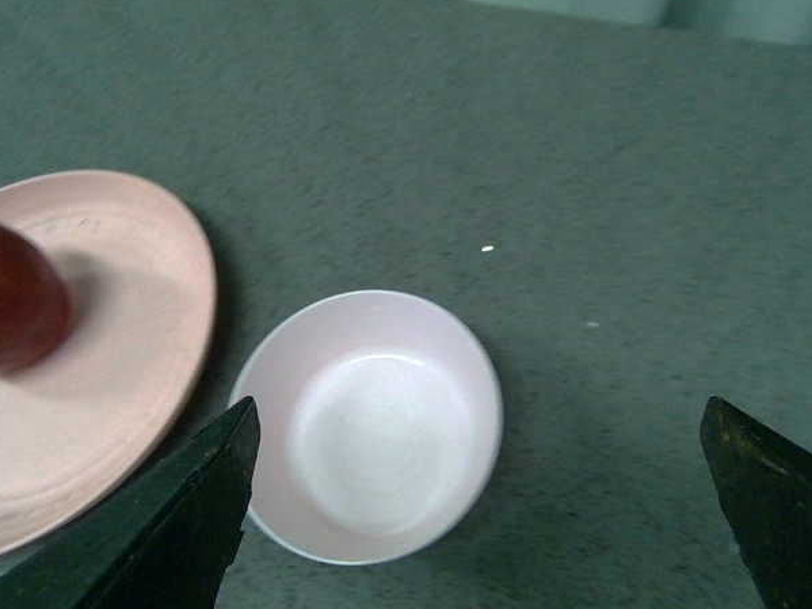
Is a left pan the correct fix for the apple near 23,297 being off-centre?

yes

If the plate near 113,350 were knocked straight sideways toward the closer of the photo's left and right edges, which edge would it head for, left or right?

left

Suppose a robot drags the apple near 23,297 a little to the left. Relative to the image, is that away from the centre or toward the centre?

away from the centre

